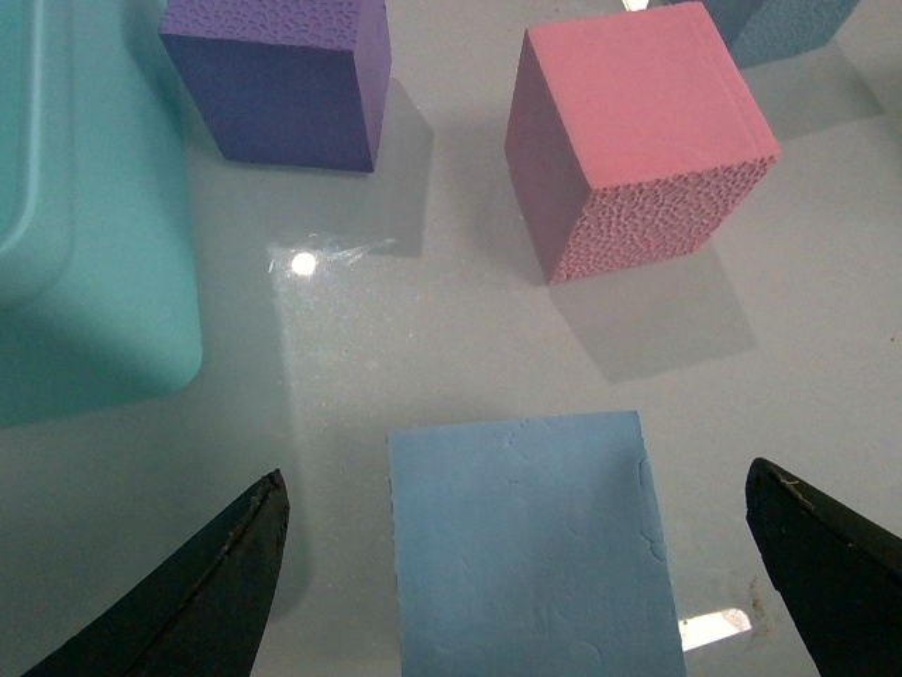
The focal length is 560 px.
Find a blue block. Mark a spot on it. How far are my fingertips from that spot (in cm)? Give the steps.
Where the fingertips would meet: pixel (499, 465), depth ≈ 10.2 cm
Blue block: pixel (530, 563), depth ≈ 11.6 cm
Ahead = object depth − fingertip depth = 11.6 − 10.2 = 1.4 cm
Right of the fingertips ≈ 0.8 cm
Down from the fingertips ≈ 2.3 cm
Distance = √(ahead² + right² + down²) = √(1.4² + 0.8² + 2.3²) = 2.8 cm
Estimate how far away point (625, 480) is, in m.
0.123
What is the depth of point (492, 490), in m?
0.121
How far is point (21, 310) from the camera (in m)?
0.108
